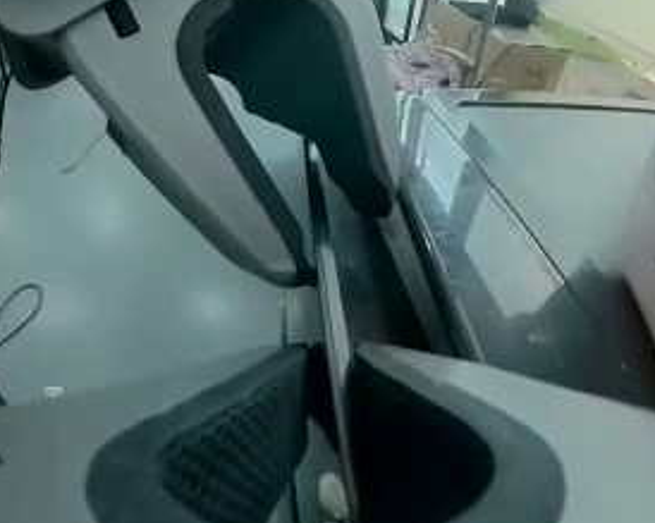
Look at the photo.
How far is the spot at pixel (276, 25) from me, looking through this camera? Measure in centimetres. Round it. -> Roughly 11 cm.
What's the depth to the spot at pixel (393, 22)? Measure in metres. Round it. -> Its depth is about 2.27 m.
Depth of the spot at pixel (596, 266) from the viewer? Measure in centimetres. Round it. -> Maybe 12 cm.
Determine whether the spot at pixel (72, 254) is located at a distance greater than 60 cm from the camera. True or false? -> True.
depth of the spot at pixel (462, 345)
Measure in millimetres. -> 100 mm.
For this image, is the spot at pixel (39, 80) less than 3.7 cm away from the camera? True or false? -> False.
